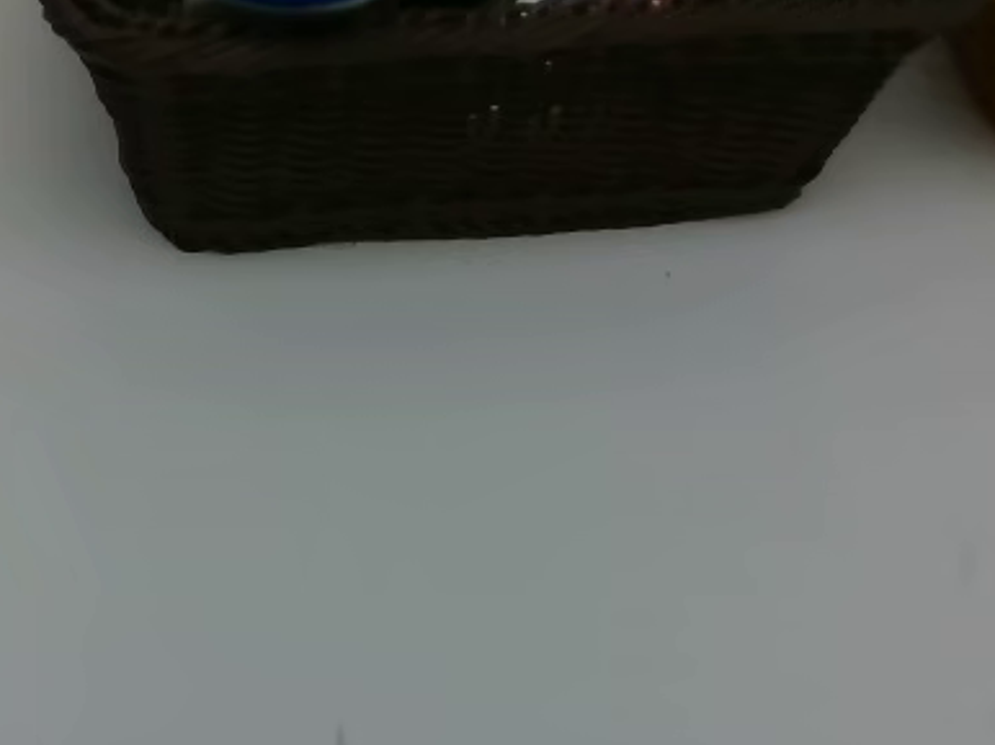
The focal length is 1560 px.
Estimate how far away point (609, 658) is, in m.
0.453
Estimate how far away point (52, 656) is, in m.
0.443
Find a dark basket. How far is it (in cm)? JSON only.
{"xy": [488, 130], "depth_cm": 49.7}
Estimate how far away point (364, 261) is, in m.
0.540
